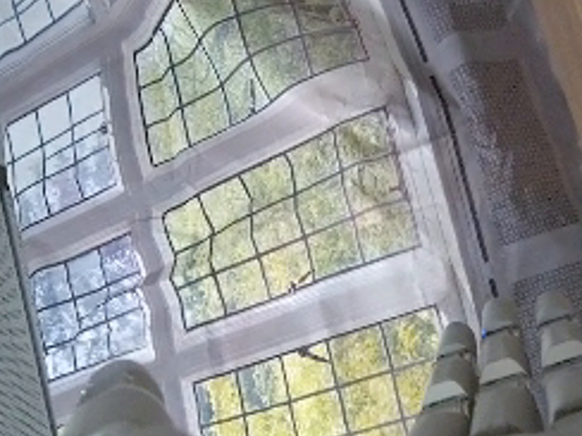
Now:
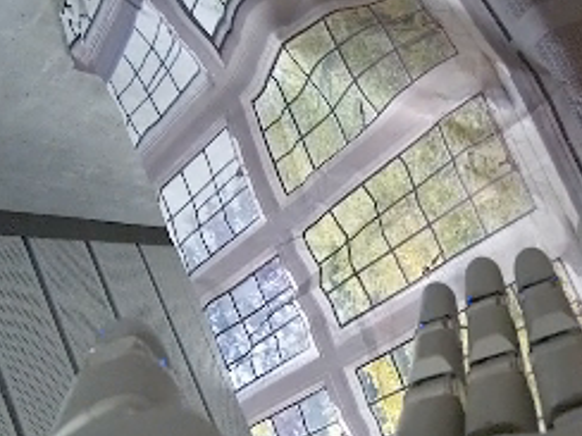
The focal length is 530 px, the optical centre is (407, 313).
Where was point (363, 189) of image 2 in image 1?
[239, 181]
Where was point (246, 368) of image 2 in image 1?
[67, 355]
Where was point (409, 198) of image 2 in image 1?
[287, 203]
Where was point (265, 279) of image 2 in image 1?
[111, 258]
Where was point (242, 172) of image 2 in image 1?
[106, 129]
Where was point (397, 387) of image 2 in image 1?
[236, 412]
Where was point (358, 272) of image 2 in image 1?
[217, 273]
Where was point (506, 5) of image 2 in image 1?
[428, 25]
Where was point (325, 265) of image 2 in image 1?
[182, 256]
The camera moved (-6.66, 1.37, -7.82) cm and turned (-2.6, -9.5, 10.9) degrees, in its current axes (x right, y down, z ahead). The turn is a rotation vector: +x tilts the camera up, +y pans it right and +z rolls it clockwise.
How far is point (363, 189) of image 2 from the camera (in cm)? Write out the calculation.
Match in image 1: (239, 181)
Lens distortion: small, but non-square pixels can throw off triangulation
Depth by eye ≈ 78.7 cm
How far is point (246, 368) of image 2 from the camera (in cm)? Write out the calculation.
Match in image 1: (67, 355)
Lens distortion: small
Without the rotation = (67, 355) rotated by (2.6, 9.5, -10.9) degrees = (191, 379)
Shift in x = 191 - 246 = -55 px
Pixels from centre = 191 - 407 = -216 px
Depth = (focal length × move right - pixels from centre × move ahead) / shift = (530 × (-6.66) - (-216) × (-7.82)) / (-55) = (-3529.8 - 1689.12) / (-55) = -5218.92 / (-55) = 94.9 cm
